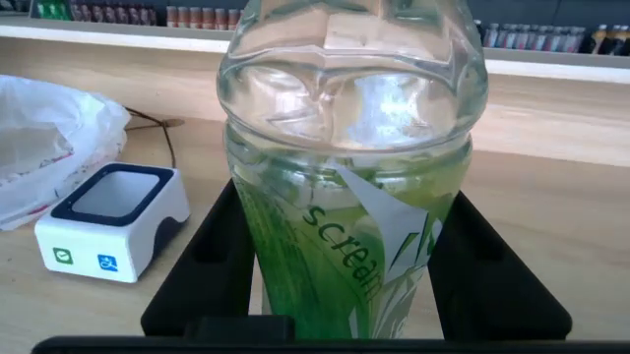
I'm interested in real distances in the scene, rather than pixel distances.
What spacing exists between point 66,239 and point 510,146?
2.028ft

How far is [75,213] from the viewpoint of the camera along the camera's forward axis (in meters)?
0.30

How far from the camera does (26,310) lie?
10.99 inches

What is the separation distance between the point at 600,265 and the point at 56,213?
0.55 m

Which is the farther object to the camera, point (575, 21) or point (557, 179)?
point (575, 21)

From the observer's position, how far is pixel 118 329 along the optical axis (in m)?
0.26

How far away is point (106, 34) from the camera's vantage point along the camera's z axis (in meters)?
0.53

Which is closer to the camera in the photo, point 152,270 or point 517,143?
point 152,270

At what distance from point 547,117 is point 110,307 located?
630 millimetres

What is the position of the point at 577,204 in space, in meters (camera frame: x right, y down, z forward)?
(0.355, 0.035, 0.439)

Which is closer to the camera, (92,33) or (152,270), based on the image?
(152,270)

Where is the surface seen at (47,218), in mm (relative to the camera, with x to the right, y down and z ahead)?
(-241, 37, 291)

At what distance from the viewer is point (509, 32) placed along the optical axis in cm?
148.7

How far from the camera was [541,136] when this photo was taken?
53.0 centimetres

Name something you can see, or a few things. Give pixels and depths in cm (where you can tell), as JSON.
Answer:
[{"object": "white plastic shopping bag", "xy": [49, 143], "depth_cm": 52.5}, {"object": "bottle", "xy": [350, 187]}]

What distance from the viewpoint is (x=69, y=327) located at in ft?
0.87

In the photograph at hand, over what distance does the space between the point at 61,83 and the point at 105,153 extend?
40.4 cm

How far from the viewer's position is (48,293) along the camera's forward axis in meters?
0.29
